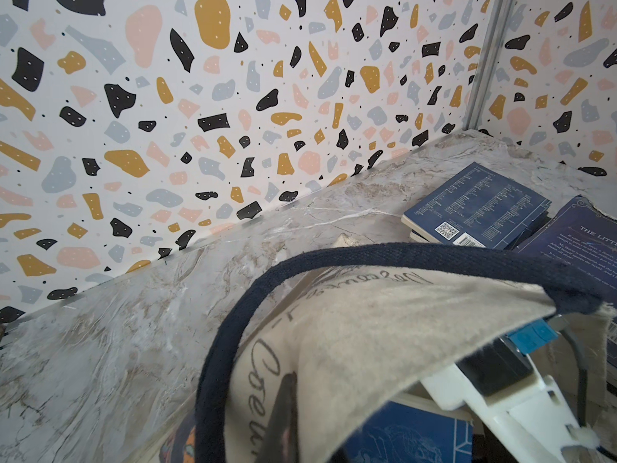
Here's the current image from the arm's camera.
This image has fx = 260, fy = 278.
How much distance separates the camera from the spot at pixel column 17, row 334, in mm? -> Its depth is about 444 millimetres.
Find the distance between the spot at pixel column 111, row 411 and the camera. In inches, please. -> Somewhere near 13.2 inches.
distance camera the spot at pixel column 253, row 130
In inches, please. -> 20.2 inches or so.
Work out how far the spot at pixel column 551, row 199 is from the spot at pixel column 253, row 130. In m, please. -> Roughly 0.590 metres in a straight line.
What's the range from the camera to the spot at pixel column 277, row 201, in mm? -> That's 620 millimetres.
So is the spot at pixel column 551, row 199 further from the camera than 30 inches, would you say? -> no
